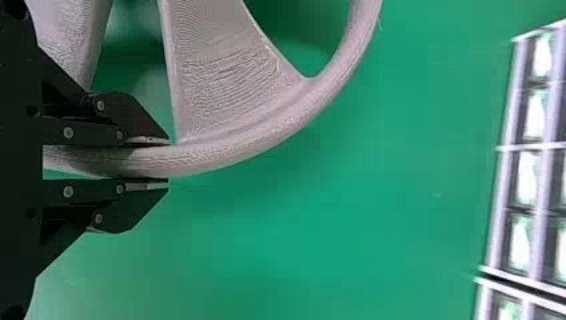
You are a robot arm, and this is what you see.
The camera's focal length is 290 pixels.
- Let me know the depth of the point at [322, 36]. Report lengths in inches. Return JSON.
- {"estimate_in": 10.8}
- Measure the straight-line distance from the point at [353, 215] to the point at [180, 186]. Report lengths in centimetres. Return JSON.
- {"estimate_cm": 16.5}
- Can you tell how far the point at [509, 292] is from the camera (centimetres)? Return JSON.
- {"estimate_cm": 33.0}
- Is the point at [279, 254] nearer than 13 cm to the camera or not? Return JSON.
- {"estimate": false}
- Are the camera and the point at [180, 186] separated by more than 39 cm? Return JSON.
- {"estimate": false}
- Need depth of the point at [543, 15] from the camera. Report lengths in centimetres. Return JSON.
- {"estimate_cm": 43.4}
